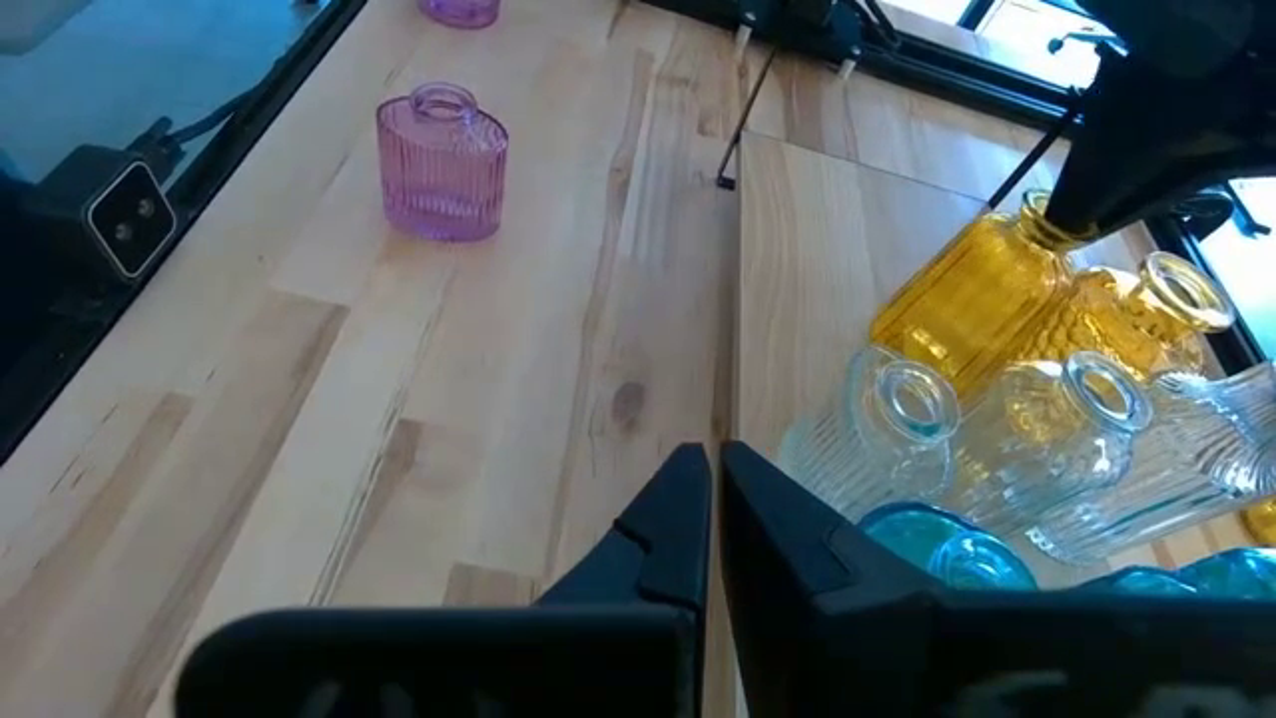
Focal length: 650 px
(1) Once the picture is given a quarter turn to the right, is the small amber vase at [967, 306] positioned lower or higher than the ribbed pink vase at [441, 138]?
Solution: lower
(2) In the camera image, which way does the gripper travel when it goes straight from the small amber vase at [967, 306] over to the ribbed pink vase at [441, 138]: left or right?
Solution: left
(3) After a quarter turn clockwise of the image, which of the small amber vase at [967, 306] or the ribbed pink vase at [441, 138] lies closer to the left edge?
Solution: the small amber vase
